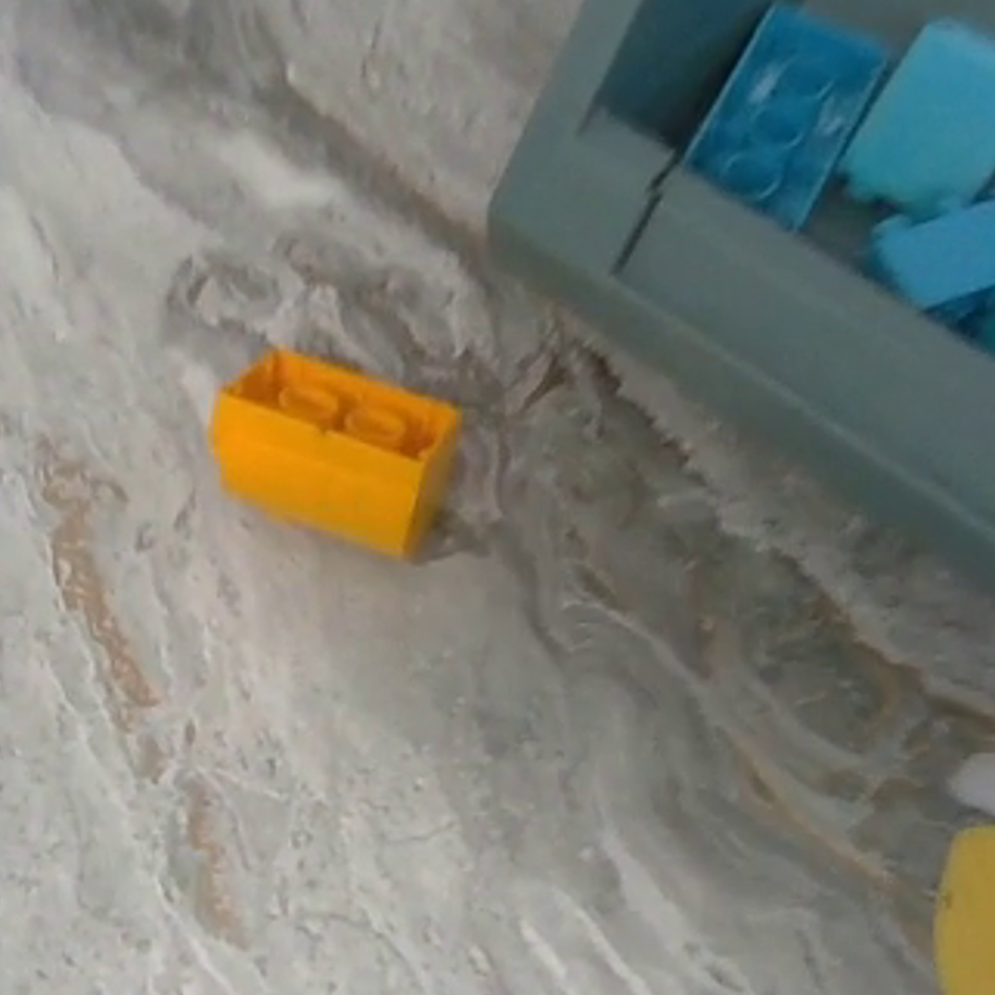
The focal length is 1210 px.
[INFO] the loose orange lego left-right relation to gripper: left
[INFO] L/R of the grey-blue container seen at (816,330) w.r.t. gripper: right
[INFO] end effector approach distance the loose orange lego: 16 centimeters
